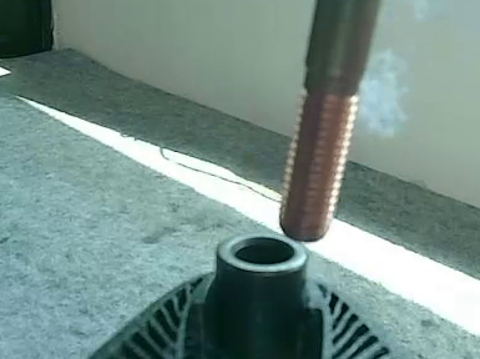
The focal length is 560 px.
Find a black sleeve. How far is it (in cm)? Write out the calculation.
Location: (256, 330)
Edges: (203, 327), (304, 327)
Span in the image = 304 - 203 = 101 px
Actual span ≈ 2.1 cm
Depth = focal length * actual span / span in the image = 560 * 2.1 / 101 = 11.6 cm
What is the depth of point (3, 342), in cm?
29.6
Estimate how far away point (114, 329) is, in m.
0.312
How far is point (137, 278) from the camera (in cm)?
35.3
